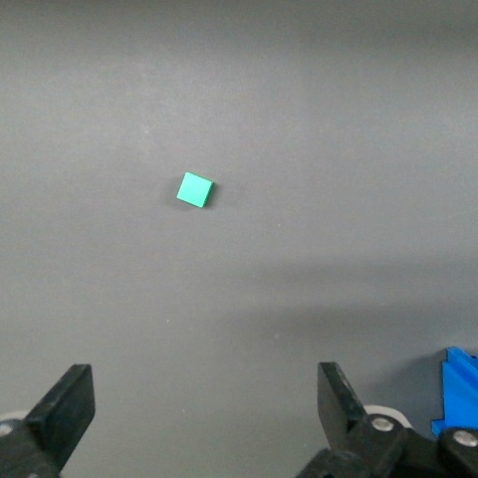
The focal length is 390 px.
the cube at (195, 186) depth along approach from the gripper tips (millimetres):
348
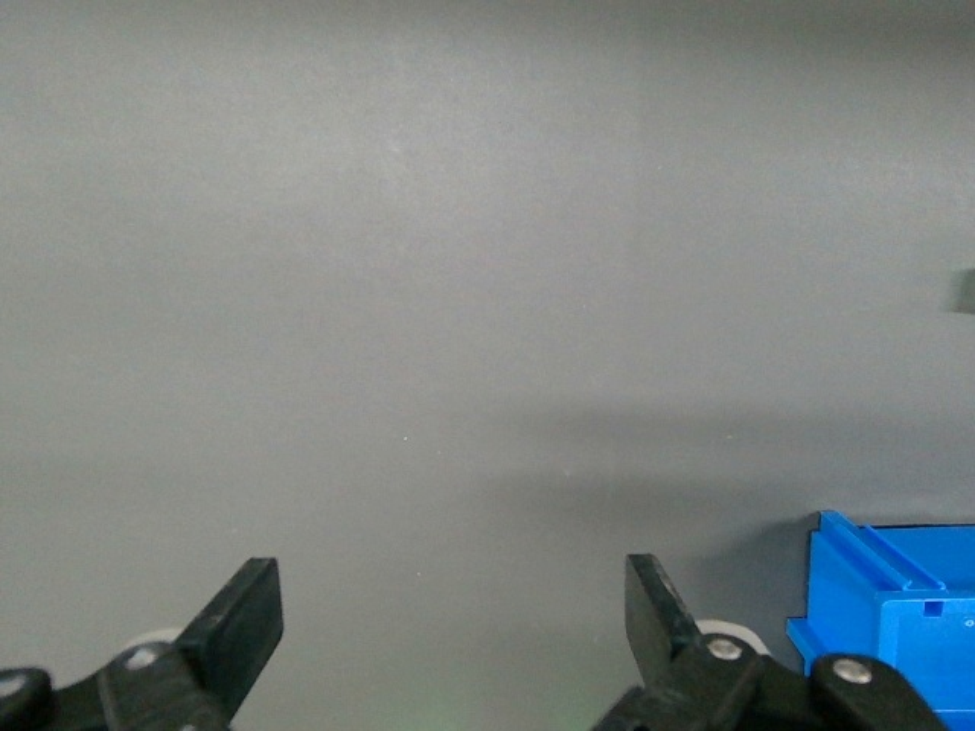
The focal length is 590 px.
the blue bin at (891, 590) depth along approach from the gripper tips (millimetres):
270
